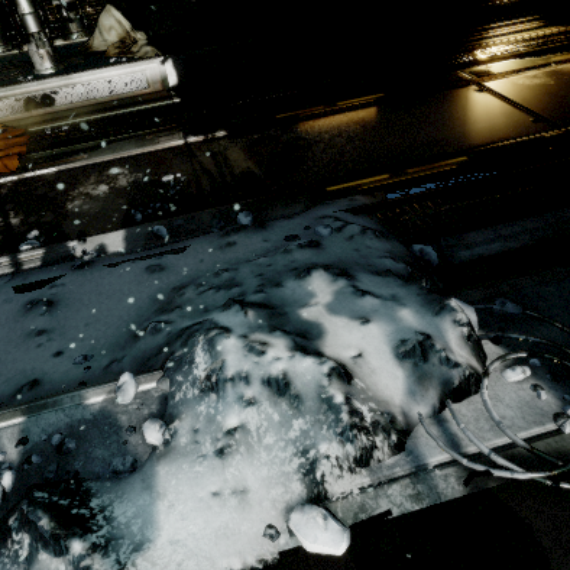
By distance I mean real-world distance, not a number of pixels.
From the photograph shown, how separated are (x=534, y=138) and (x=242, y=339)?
3.84 m

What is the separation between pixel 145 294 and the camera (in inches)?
128

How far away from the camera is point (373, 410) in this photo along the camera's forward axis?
1.95 m

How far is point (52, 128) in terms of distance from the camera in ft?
18.8

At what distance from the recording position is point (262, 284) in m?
2.87

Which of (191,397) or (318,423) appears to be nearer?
(318,423)

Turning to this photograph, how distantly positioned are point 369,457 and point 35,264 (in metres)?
3.03

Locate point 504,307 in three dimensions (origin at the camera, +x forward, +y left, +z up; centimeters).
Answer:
(242, -108, -10)

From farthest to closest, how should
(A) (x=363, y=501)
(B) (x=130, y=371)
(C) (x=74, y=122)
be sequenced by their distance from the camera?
(C) (x=74, y=122), (B) (x=130, y=371), (A) (x=363, y=501)

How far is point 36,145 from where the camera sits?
17.5 ft

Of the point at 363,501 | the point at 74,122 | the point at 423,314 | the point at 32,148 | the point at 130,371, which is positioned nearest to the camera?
the point at 363,501

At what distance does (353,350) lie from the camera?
2.14 meters

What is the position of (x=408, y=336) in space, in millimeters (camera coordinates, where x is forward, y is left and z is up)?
(2166, -546, -220)

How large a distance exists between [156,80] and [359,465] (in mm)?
5899

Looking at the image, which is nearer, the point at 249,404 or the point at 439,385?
the point at 249,404

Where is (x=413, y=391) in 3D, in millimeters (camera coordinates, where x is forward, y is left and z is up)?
(2090, -538, -443)

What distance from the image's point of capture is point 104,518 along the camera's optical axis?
1726 mm

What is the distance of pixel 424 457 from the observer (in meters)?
1.95

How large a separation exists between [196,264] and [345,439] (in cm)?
200

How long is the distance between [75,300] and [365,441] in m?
2.36

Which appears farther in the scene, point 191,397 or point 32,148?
point 32,148

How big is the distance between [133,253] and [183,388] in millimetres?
1853

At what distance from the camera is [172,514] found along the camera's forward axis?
176 centimetres
